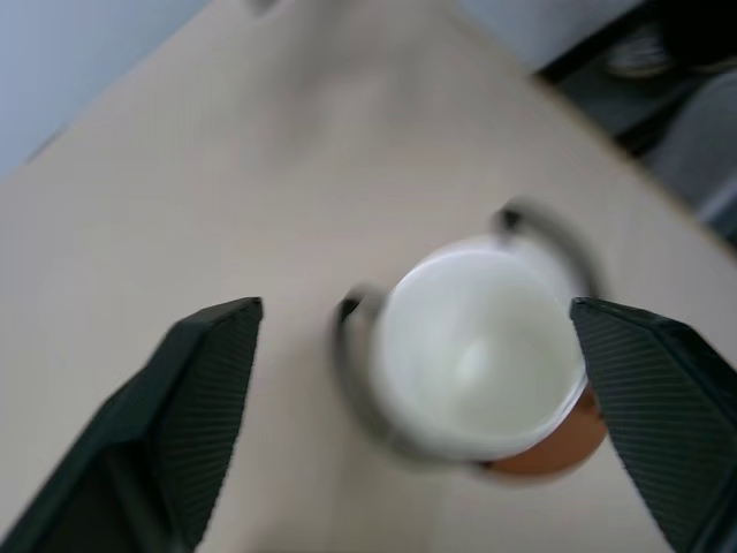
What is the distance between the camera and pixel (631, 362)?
About 3.2 in.
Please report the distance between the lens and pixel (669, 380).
Looks like 2.8 in.
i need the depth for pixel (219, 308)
3.7 in.
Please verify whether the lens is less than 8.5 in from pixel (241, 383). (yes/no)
yes
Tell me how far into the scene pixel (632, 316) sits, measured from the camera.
Approximately 3.2 in.
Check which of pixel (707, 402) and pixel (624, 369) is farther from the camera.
Pixel (624, 369) is further.
